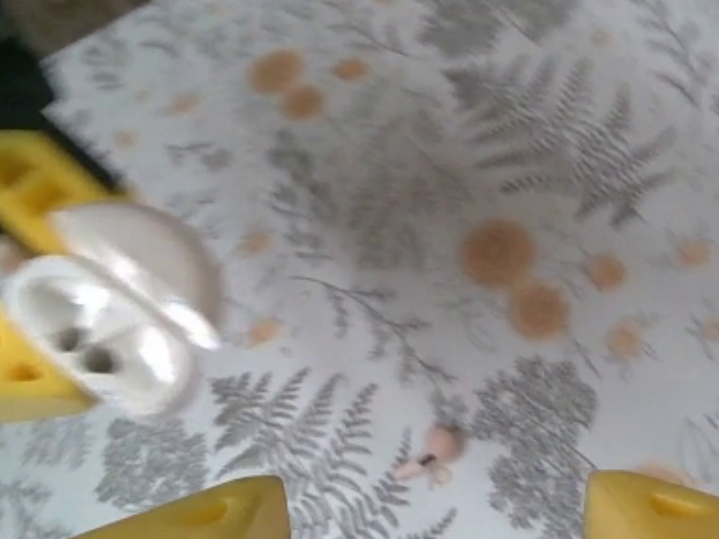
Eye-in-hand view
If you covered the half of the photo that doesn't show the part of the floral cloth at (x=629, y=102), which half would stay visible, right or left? Right.
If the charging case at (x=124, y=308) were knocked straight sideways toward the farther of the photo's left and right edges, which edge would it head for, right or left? Right.
